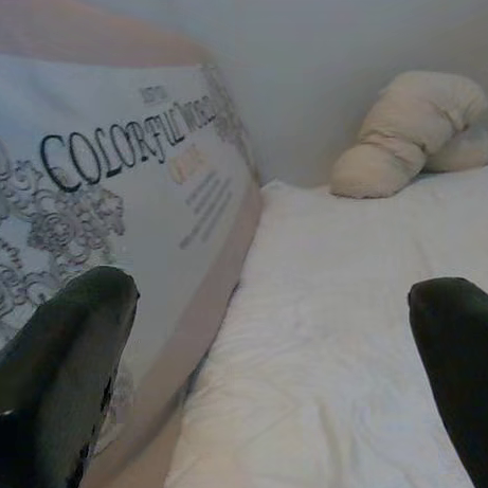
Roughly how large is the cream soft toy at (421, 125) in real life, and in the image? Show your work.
Physical size ≈ 35.0 cm
Opposite edges: (347, 150), (487, 104)
Size in pixels = √((487 - 347)² + (150 - 104)²) = 147 px
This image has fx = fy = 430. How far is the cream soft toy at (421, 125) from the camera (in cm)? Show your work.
Distance = focal length · physical size / size in pixels = 430 · 35.0 / 147 = 102.4 cm
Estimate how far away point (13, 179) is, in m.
0.334
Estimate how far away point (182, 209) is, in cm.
62.7
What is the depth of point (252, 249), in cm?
85.5
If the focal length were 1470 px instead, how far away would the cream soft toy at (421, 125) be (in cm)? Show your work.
Distance = focal length · physical size / size in pixels = 1470 · 35.0 / 147 = 350.0 cm
